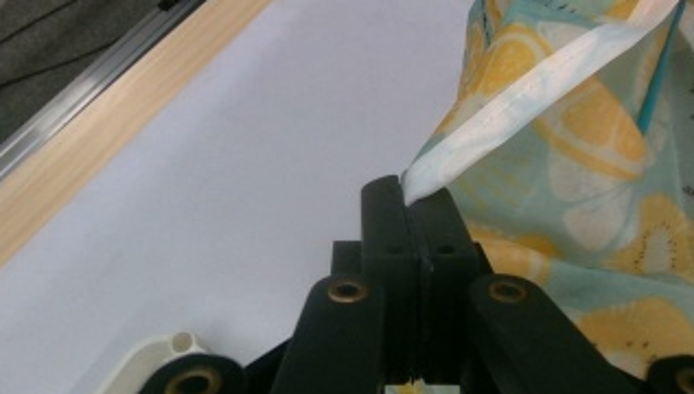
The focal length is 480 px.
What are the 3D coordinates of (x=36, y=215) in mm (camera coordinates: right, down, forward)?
(-248, 15, 381)

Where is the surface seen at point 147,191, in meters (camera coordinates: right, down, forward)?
(-0.158, -0.005, 0.380)

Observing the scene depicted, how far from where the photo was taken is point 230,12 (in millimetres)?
484

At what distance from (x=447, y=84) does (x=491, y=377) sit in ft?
1.291

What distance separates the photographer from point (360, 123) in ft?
1.354

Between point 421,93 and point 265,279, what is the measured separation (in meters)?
0.215

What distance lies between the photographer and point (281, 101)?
0.420m

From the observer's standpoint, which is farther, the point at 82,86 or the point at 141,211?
the point at 82,86

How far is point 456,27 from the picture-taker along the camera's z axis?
46.5 centimetres

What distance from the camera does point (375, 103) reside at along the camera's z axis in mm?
423

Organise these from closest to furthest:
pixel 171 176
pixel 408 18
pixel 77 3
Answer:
pixel 171 176
pixel 408 18
pixel 77 3

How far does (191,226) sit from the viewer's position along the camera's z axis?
367 millimetres

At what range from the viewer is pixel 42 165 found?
1.326 feet

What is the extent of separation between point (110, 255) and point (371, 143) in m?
0.221

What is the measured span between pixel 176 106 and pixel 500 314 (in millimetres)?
400

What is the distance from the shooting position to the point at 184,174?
0.387 metres

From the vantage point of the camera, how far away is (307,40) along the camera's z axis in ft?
1.483

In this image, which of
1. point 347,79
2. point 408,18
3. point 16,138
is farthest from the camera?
point 16,138

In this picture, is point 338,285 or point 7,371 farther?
point 7,371

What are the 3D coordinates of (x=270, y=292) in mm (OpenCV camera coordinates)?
(-55, 69, 347)

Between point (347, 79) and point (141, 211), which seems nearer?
point (141, 211)

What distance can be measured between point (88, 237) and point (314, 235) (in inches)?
6.70

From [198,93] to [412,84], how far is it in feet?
0.634
